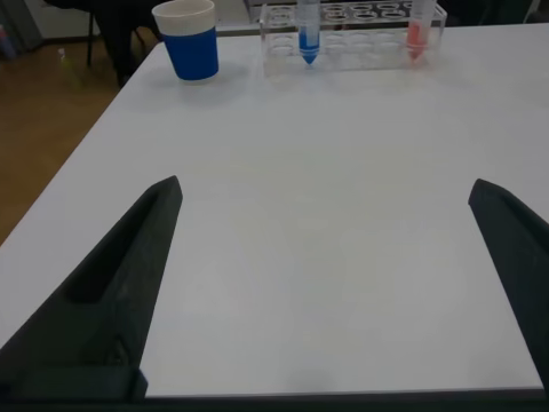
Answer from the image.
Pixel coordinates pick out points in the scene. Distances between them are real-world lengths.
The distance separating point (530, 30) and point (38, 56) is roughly 122 inches.
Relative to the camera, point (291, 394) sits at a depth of 8 inches.
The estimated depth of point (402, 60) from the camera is 20 inches.
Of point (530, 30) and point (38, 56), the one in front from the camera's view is point (530, 30).
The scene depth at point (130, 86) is 20 inches.
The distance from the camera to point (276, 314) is 10 inches.
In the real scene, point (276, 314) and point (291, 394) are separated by 2 inches, point to point.
